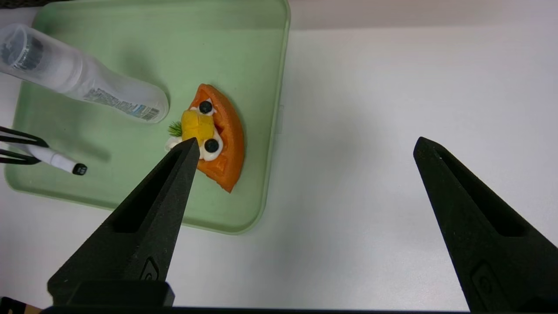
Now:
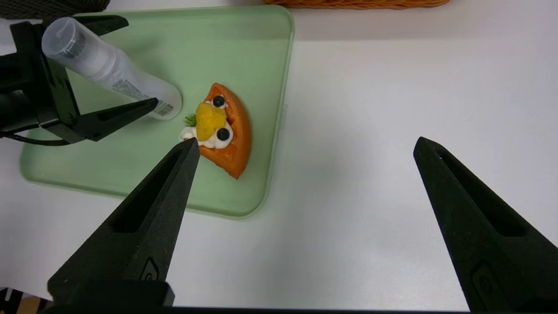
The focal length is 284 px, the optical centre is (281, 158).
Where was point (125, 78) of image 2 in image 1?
[98, 87]
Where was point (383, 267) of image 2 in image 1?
[391, 288]
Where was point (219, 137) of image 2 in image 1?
[207, 149]
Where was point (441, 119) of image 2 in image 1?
[459, 122]
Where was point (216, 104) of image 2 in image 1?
[203, 111]
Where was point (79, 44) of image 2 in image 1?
[35, 54]
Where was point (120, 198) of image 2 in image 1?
[111, 208]
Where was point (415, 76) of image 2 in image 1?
[429, 70]
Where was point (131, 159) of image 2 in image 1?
[119, 167]
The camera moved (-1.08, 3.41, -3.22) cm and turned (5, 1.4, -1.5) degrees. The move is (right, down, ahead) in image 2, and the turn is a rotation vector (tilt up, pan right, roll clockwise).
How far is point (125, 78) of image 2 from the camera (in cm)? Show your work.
Match in image 1: (98, 87)
Lens distortion: small
Corrected for the turn = (98, 87) rotated by (-5, -1.4, 1.5) degrees = (93, 107)
Shift in x = 93 − 125 = -32 px
Pixels from centre = 93 − 281 = -188 px
Depth = (focal length × move right − pixels from centre × move ahead) / shift = (284 × (-1.08) − (-188) × (-3.22)) / (-32) = (-306.72 − 605.36) / (-32) = -912.08 / (-32) = 28.5 cm
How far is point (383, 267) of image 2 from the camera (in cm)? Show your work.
Match in image 1: (391, 288)
Lens distortion: small
Corrected for the turn = (391, 288) rotated by (-5, -1.4, 1.5) degrees = (384, 321)
Shift in y = 321 − 267 = 54 px
Pixels from centre = 321 − 158 = 163 px
Depth = (focal length × move down − pixels from centre × move ahead) / shift = (284 × 3.41 − 163 × (-3.22)) / 54 = (968.44 − (-524.86)) / 54 = 1493.3 / 54 = 27.7 cm
